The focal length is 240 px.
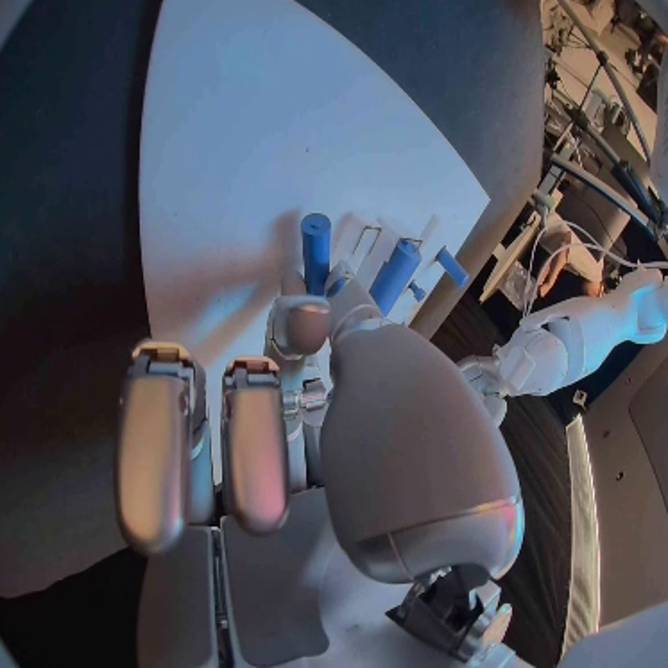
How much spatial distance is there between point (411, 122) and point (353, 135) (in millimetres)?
44

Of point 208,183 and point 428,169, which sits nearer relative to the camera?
point 208,183

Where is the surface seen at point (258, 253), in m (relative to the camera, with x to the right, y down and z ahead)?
(-0.038, -0.033, 0.117)

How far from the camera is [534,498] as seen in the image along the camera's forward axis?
3.777ft

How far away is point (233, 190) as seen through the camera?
0.087 m

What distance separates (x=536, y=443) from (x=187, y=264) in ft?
7.775

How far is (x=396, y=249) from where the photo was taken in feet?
0.532

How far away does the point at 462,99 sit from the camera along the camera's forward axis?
128mm

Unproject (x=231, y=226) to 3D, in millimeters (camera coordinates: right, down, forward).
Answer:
(-45, -38, 97)

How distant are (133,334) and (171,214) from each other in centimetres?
5.3

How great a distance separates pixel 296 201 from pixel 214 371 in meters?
0.102

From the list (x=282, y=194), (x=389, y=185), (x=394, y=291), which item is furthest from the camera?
(x=394, y=291)

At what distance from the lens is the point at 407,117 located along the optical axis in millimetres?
115

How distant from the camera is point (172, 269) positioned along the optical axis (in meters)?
0.089

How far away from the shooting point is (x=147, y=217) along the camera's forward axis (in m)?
0.070

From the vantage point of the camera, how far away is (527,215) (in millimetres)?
1209

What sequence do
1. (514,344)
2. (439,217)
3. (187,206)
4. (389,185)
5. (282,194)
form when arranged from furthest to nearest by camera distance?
(514,344)
(439,217)
(389,185)
(282,194)
(187,206)

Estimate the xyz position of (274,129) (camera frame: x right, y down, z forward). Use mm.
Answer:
(-24, -64, 81)

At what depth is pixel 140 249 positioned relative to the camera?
0.076 metres

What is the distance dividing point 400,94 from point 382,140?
0.023 metres

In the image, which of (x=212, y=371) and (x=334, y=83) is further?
(x=212, y=371)

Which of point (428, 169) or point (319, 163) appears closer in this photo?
point (319, 163)
